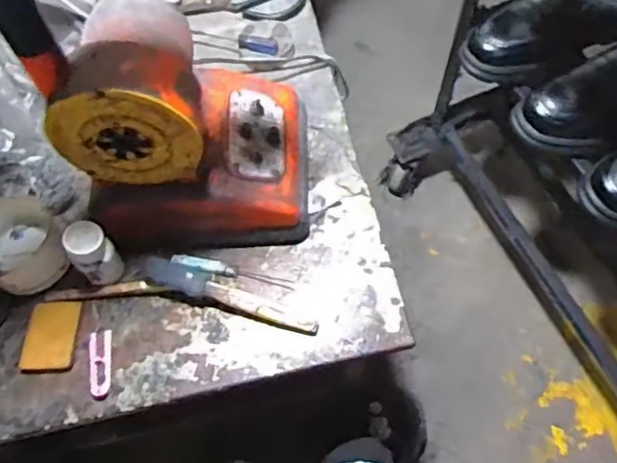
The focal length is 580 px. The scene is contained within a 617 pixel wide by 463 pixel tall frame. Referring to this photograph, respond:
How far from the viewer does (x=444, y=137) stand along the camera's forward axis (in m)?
1.031

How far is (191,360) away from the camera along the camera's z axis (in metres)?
0.600

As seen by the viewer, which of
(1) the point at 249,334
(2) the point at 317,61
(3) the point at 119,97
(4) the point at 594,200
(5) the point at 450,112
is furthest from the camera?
(5) the point at 450,112

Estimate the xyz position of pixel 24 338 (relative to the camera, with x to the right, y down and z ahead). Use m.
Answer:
(-0.287, 0.108, 0.595)

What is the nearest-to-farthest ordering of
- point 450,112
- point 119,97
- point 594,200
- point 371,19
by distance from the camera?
point 119,97 → point 594,200 → point 450,112 → point 371,19

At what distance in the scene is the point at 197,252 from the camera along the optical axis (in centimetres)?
65.1

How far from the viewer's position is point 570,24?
760 mm

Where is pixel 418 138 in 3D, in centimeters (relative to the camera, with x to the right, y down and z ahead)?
(19.4, -16.5, 102.8)

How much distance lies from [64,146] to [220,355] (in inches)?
9.92

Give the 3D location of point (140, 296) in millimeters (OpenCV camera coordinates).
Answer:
(-180, 70, 628)

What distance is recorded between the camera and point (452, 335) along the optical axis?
98.5 cm

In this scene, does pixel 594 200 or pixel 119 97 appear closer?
pixel 119 97

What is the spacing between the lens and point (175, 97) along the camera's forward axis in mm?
490

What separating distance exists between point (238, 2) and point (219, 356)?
49.2 centimetres

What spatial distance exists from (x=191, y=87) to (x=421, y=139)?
58.5 cm

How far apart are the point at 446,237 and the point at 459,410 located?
1.052 feet

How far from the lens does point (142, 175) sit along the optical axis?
0.572 meters

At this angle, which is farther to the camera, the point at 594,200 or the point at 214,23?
the point at 214,23

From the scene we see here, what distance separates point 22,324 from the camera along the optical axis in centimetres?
60.6

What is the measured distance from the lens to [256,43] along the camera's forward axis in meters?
0.752

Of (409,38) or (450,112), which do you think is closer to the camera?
(450,112)

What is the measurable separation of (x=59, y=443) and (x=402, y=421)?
48.0 cm

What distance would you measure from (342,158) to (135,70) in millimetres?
286
